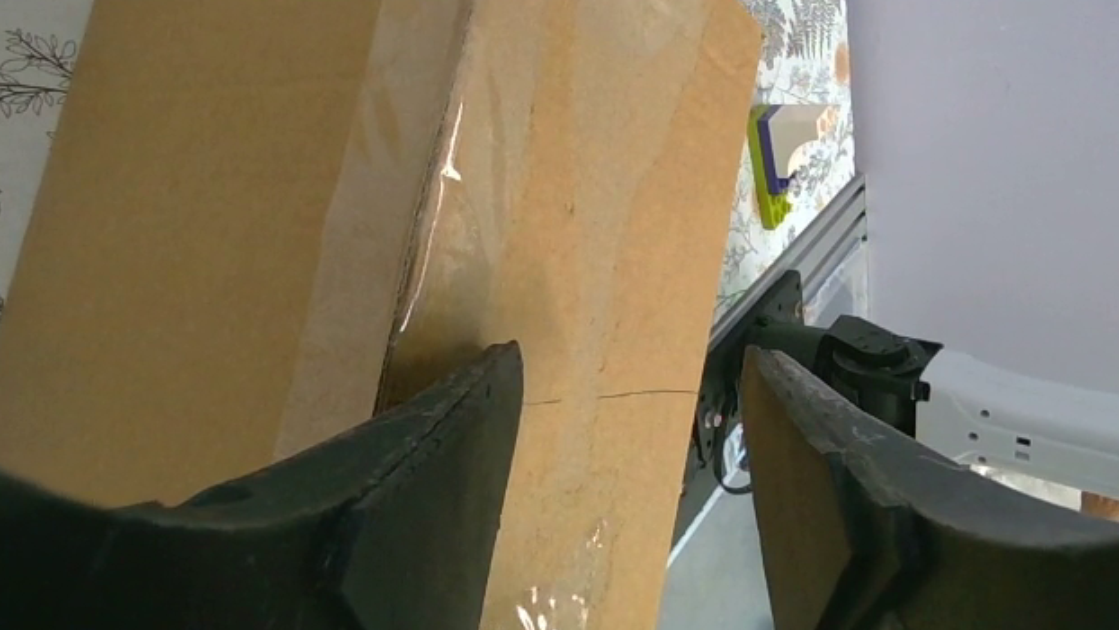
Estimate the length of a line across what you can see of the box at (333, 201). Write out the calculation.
Real span ~ 18.9 cm
Opposite edges: (62, 123), (711, 310)
Apparent span = sqrt((711 - 62)**2 + (310 - 123)**2) = 675 px
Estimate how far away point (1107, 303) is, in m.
0.766
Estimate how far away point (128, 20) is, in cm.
20.8
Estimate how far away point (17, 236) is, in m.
0.214
